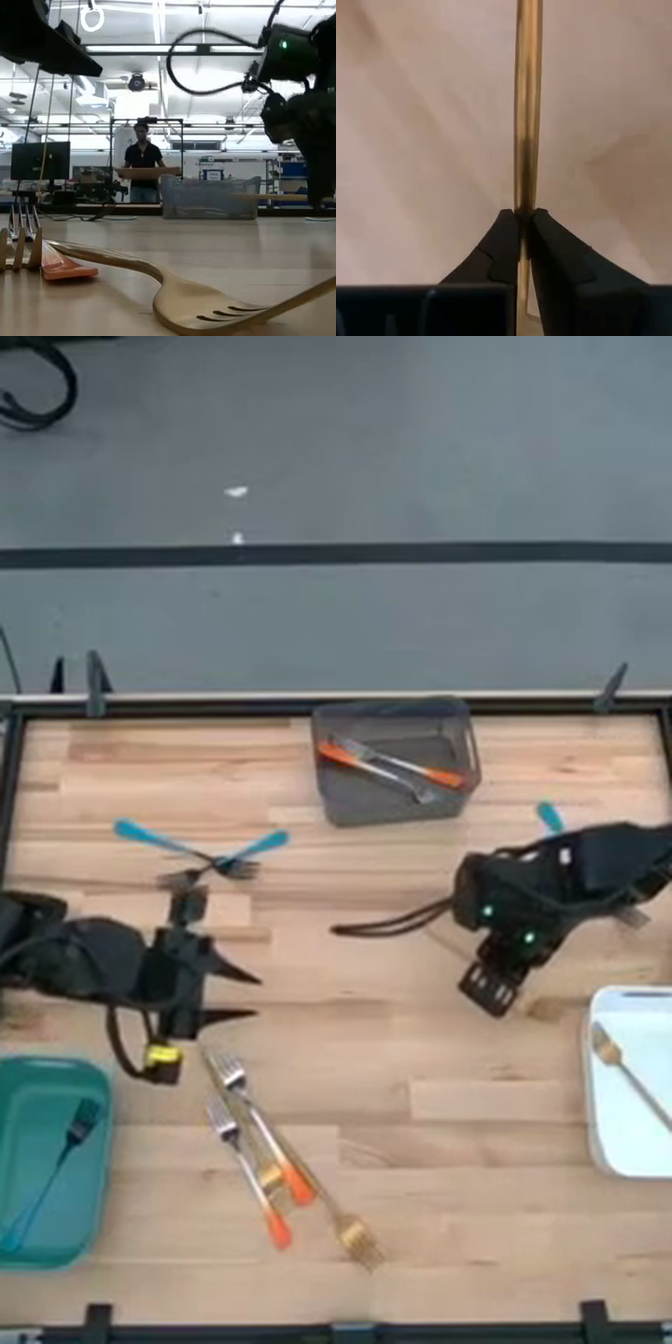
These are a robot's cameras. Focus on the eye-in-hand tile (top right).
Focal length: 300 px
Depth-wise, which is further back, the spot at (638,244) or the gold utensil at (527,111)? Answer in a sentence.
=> My answer is the spot at (638,244).
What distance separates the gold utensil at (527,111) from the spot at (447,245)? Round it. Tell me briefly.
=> Roughly 10 centimetres.
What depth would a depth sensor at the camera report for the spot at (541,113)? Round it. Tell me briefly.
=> Roughly 14 centimetres from the viewpoint.
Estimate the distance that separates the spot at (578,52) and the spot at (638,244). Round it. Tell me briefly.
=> ~9 centimetres
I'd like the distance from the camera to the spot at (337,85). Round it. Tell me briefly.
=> Roughly 16 centimetres from the viewpoint.
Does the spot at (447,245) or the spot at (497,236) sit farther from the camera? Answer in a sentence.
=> The spot at (447,245) is the farther one.
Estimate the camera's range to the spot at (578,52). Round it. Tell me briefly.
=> Estimated at 13 centimetres.
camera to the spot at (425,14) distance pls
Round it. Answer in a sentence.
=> That's 14 centimetres.
